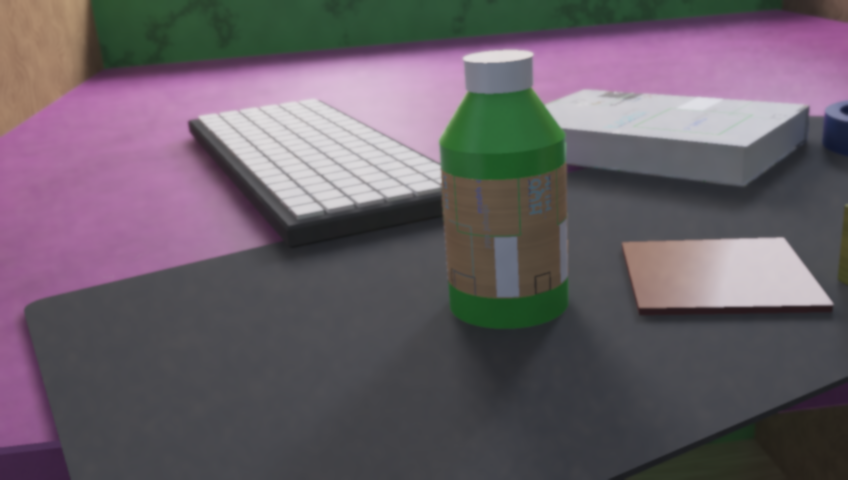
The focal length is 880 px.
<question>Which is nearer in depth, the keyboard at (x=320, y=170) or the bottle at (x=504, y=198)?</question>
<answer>bottle</answer>
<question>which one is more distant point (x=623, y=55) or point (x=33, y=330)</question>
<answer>point (x=623, y=55)</answer>
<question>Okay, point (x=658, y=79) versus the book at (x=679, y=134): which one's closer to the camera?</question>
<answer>book at (x=679, y=134)</answer>
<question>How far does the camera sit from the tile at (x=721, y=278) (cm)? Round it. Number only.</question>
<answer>42</answer>
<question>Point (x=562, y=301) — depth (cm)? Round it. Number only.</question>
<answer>40</answer>
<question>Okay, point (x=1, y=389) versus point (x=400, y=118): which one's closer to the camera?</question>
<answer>point (x=1, y=389)</answer>
